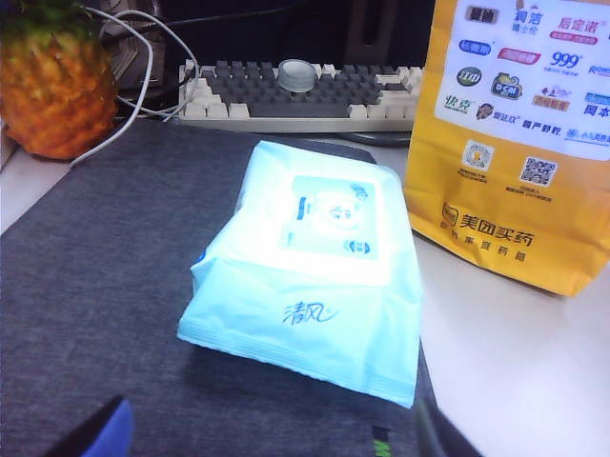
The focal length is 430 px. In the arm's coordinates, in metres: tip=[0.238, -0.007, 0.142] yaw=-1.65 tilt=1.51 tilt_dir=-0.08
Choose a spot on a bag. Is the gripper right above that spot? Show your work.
Bag: pixel (306, 283)
Spot straight below the gripper: below the image
Offset right in the image ≈ 0.008 m
Offset up in the image ≈ 0.114 m
Image right, in the arm's axes = (cos(yaw), sin(yaw)) = (cos(-1.65), sin(-1.65)) = (-0.079, -0.997)
Image up, in the arm's axes = (-sin(yaw), cos(yaw)) = (0.997, -0.079)
Move = offset right × image right + offset up × image up = 0.008 × (-0.079, -0.997) + 0.114 × (0.997, -0.079) = (0.113, -0.017) m
New position = tip + move = (0.238, -0.007) + (0.113, -0.017) = (0.351, -0.024) m
Length of the move = √(0.113² + (-0.017)²) = 0.114 m
Lined up (within 0.02 m)? 0.114 ≥ 0.02, so no
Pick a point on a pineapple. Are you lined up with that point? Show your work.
Pineapple: pixel (58, 90)
Spot straight below the gripper: below the image
Offset right in the image ≈ -0.214 m
Offset up in the image ≈ 0.319 m
Image right, in the arm's axes = (cos(yaw), sin(yaw)) = (cos(-1.65), sin(-1.65)) = (-0.079, -0.997)
Image up, in the arm's axes = (-sin(yaw), cos(yaw)) = (0.997, -0.079)
Move = offset right × image right + offset up × image up = -0.214 × (-0.079, -0.997) + 0.319 × (0.997, -0.079) = (0.335, 0.188) m
New position = tip + move = (0.238, -0.007) + (0.335, 0.188) = (0.573, 0.181) m
Length of the move = √(0.335² + 0.188²) = 0.384 m
Lined up (within 0.02 m)? 0.384 ≥ 0.02, so no
